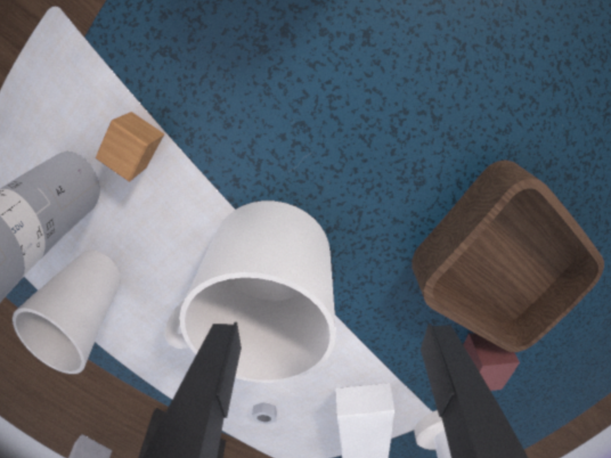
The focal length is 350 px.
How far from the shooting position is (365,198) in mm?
235

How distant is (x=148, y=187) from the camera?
0.233 m

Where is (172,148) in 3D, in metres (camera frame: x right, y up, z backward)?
(-0.090, 0.055, -0.219)

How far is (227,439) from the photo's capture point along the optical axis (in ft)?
6.686

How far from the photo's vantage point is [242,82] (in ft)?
0.652

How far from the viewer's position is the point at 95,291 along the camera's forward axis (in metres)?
0.229

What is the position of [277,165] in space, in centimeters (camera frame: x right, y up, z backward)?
(-1.8, 4.2, -22.5)

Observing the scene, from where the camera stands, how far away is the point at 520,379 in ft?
1.123

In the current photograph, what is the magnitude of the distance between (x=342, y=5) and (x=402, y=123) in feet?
0.274

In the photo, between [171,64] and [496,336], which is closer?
[171,64]

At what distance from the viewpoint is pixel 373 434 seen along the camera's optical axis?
324 millimetres

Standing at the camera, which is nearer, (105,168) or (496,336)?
(105,168)

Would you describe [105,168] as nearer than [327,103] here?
No

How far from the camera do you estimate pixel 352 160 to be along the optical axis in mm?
222

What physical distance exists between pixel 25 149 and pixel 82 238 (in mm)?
92

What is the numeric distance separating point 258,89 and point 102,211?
0.155 meters

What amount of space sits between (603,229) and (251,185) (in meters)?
0.316
